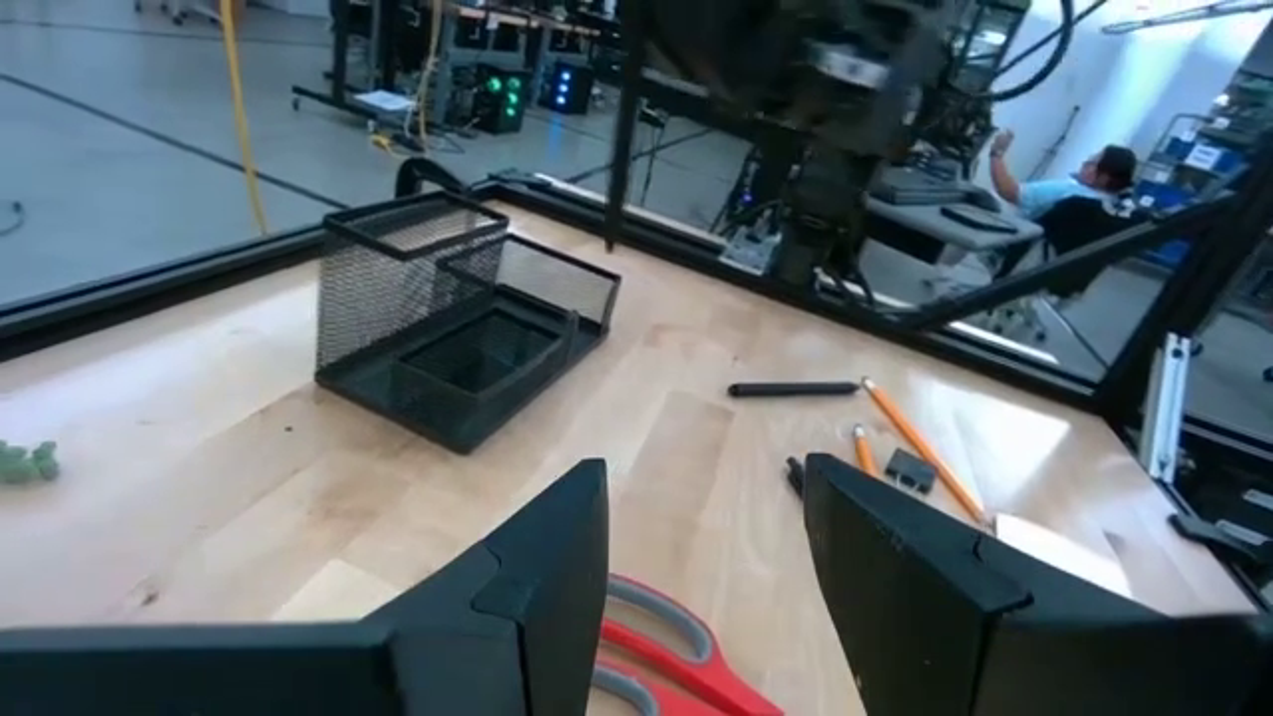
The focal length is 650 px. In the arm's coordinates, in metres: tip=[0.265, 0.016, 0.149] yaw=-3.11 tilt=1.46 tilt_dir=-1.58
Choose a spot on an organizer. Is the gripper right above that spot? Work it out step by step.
Organizer: at (462, 311)
Going straight down, the gripper lands: below the picture
Error right in the picture ≈ -0.091 m
Error up in the picture ≈ 0.278 m
Picture right, in the arm's axes = (cos(yaw), sin(yaw)) = (cos(-3.11), sin(-3.11)) = (-1.000, -0.032)
Picture up, in the arm's axes = (-sin(yaw), cos(yaw)) = (0.032, -1.000)
Move = error right * picture right + error up * picture up = -0.091 * (-1.000, -0.032) + 0.278 * (0.032, -1.000) = (0.100, -0.275) m
Goal = tip + move = (0.265, 0.016) + (0.100, -0.275) = (0.365, -0.259) m
Length of the move = sqrt(0.100^2 + (-0.275)^2) = 0.293 m
Lined up (within 0.02 m)? 0.293 >= 0.02, so no
